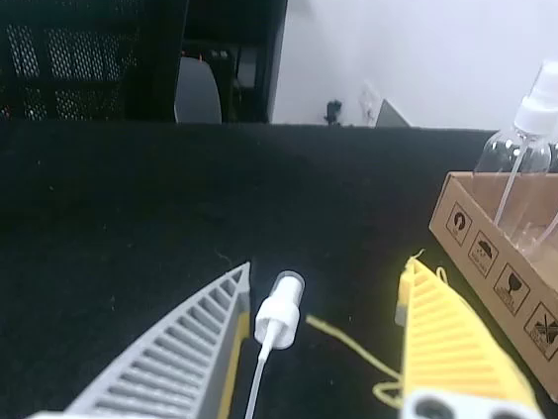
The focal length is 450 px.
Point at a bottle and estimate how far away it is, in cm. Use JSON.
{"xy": [517, 151], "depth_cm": 30.4}
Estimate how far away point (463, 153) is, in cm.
48.8
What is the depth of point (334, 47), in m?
1.910
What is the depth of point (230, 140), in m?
0.439
